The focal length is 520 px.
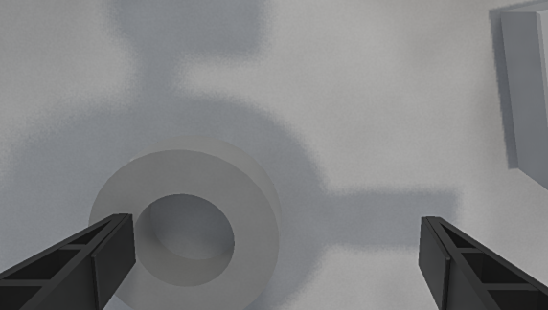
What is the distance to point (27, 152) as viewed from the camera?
18.1 cm

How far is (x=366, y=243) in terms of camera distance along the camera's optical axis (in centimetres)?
18.3

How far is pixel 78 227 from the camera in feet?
0.62

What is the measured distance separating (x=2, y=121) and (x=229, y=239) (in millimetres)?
86

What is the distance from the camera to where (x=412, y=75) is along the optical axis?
0.546 feet

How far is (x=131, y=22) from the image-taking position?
16.8 cm

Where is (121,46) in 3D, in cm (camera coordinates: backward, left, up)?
(-17.0, 4.9, 3.5)

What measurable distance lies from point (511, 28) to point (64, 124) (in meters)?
0.15

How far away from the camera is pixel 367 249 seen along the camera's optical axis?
0.18 metres

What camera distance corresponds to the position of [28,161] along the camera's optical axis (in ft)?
0.60

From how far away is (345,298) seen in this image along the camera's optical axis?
190mm

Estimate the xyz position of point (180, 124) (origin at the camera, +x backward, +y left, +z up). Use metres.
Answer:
(-0.176, 0.031, 0.010)

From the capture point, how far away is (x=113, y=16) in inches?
6.59

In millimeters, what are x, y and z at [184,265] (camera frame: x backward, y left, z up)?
(-184, 31, -39)
